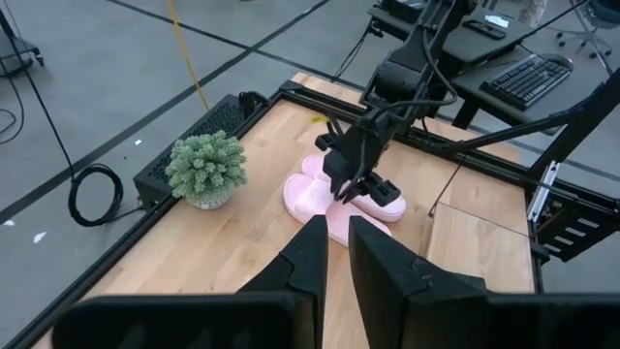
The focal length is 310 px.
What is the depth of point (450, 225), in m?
0.64
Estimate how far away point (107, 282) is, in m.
0.51
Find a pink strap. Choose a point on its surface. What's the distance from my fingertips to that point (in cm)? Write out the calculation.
Where the fingertips would meet: pixel (341, 232), depth ~ 11.0 cm
Pink strap: pixel (315, 200), depth ~ 63.9 cm
Ahead = object depth - fingertip depth = 63.9 - 11.0 = 52.9 cm
Right of the fingertips ~ -0.5 cm
Down from the fingertips ~ 2.7 cm
Straight-line distance = sqrt(ahead**2 + right**2 + down**2) = sqrt(52.9**2 + (-0.5)**2 + 2.7**2) = 53.0 cm
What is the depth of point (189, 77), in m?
2.52
